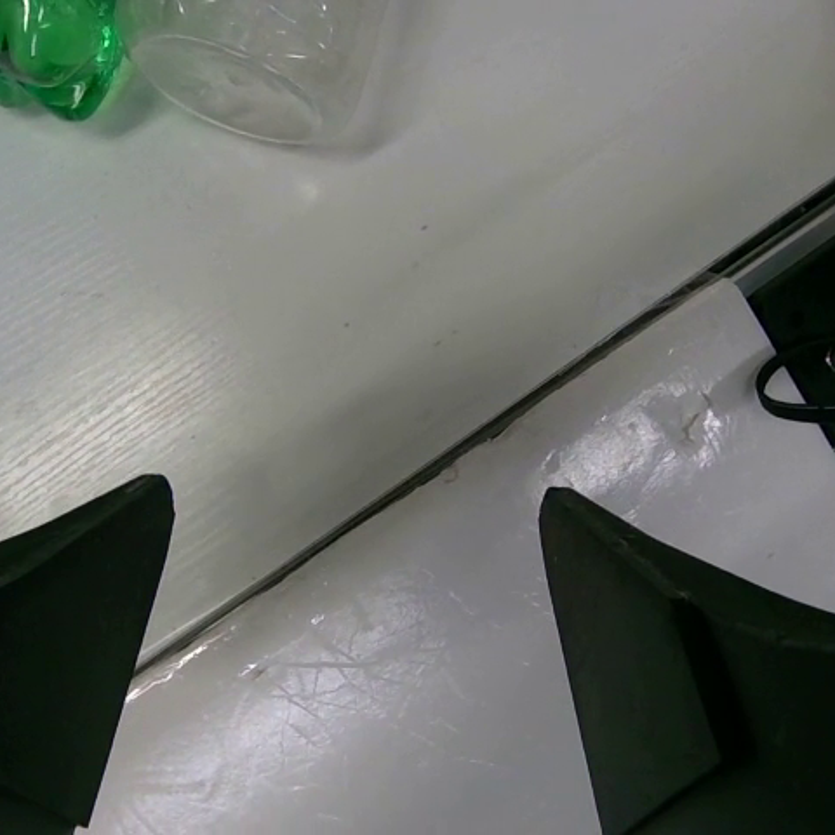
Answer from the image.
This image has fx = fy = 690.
Please find the distance between the green bottle and the gripper's fingertips.
a. 155 millimeters b. 83 millimeters

a

